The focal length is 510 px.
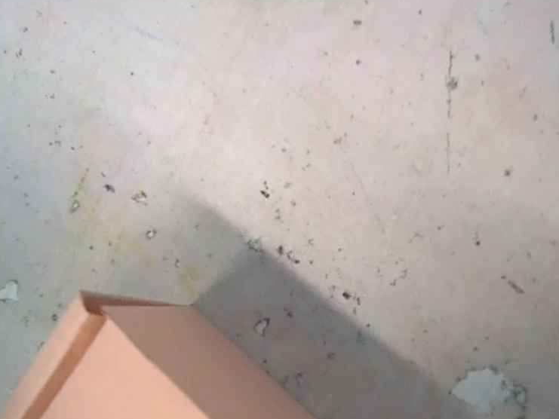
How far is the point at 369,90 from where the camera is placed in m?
0.14

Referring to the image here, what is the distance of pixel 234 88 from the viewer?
158 millimetres

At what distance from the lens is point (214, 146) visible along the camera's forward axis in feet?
0.52

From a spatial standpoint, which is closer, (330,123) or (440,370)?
(440,370)

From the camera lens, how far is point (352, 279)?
13.5 cm

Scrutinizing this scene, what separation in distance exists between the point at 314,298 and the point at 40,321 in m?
0.09

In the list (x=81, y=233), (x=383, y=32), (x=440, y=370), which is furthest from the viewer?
(x=81, y=233)

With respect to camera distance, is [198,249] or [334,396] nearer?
[334,396]

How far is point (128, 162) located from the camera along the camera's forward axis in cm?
16.6

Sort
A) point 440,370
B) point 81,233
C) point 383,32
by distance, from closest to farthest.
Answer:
point 440,370 < point 383,32 < point 81,233

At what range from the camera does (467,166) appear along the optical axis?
0.13 m

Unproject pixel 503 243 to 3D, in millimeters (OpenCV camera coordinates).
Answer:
(57, 8, 124)

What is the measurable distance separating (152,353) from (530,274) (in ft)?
0.30

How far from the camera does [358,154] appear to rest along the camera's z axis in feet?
0.46

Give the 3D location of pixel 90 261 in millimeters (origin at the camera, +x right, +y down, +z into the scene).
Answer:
(-56, 16, 165)

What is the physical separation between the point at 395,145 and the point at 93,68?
9.9 centimetres

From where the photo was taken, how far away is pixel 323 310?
13.6 cm

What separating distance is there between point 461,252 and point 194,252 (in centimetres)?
7.6

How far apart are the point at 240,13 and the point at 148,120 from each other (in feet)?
0.13

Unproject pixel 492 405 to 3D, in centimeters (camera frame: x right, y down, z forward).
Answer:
(5.4, 4.6, 11.7)

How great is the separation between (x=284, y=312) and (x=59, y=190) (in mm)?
83

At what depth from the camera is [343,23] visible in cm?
15.0

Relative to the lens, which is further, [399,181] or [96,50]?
[96,50]
